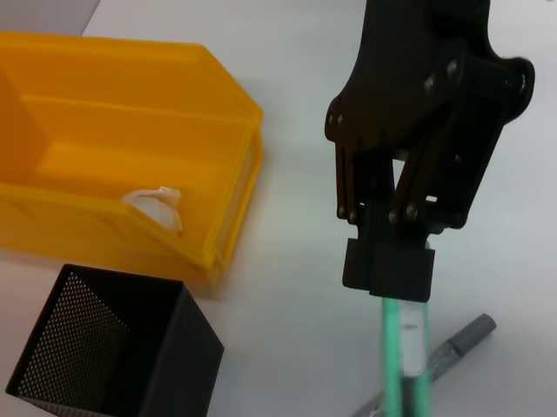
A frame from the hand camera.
Checking: how far is the paper ball at [155, 208] from my camera right now?
=> It's about 0.39m away.
I want to know how far the point at [30, 256] is from the camera.
=> Depth: 0.43m.
Find the depth of the point at [47, 32].
=> 0.54m.
Tell me the distance between the camera and the point at [191, 129].
=> The point at [191, 129] sits about 0.43m away.
Checking: how far is the point at [299, 367] from the paper ball at [155, 208]?
=> The distance is about 0.16m.
What's the camera's distance to the point at [299, 367]?
=> It's 0.36m away.
How much distance separates the camera from the point at [481, 305]?
=> Roughly 0.36m.
Distance of the point at [265, 275] from camera < 0.2m?
=> no
